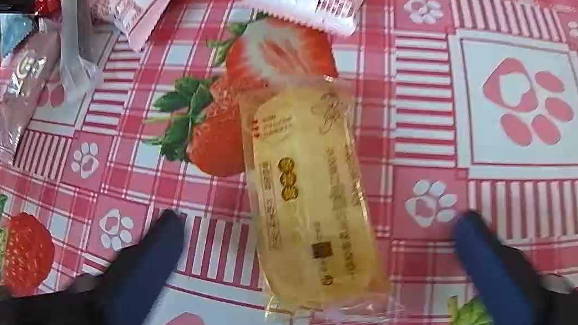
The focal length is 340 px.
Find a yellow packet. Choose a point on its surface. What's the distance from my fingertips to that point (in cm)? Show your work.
Where the fingertips would meet: at (321, 210), depth ≈ 12.9 cm
Yellow packet: at (316, 248), depth ≈ 10.2 cm
Ahead = object depth - fingertip depth = 10.2 - 12.9 = -2.7 cm
Right of the fingertips ≈ -0.2 cm
Down from the fingertips ≈ 0.5 cm
Distance = √(ahead² + right² + down²) = √((-2.7)² + (-0.2)² + 0.5²) = 2.8 cm
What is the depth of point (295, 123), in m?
0.121
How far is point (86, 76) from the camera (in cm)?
14.7
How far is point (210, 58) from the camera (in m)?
0.155
